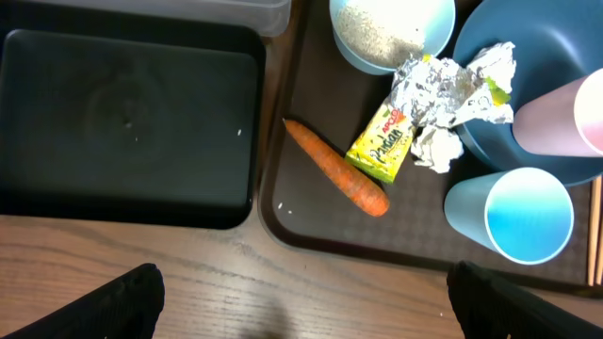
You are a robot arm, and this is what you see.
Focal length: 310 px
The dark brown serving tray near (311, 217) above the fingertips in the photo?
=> Yes.
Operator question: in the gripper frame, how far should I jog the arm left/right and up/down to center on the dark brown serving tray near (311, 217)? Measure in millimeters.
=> Right: 8 mm and down: 109 mm.
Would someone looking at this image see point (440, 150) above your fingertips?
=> Yes.
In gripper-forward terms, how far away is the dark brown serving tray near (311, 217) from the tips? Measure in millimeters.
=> About 190 mm.
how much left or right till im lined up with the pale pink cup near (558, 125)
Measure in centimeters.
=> Right: 22.2 cm.
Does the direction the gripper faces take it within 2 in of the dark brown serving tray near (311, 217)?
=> No.
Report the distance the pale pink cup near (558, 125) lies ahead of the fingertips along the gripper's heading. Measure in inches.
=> About 7.2 in.
